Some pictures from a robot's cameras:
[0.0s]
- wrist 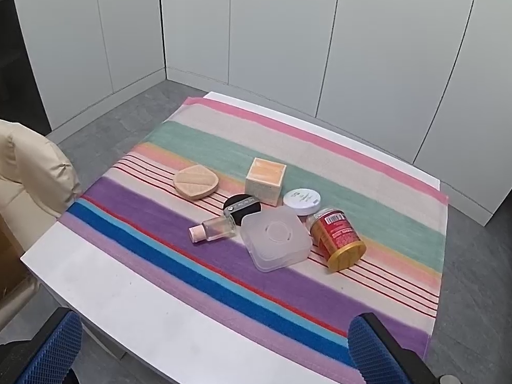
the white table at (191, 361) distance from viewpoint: 13.2 inches
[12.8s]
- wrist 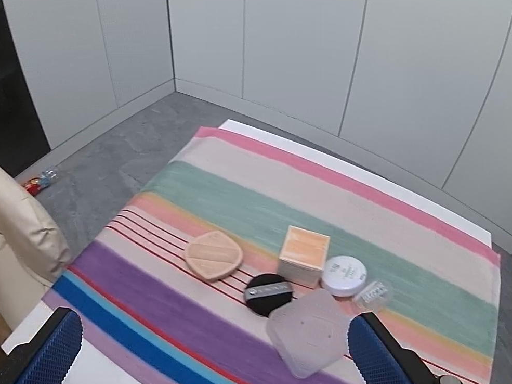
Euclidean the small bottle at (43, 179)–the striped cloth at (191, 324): 42.0 inches
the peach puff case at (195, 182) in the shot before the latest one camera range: 19.3 inches
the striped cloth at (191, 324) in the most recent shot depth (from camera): 13.5 inches
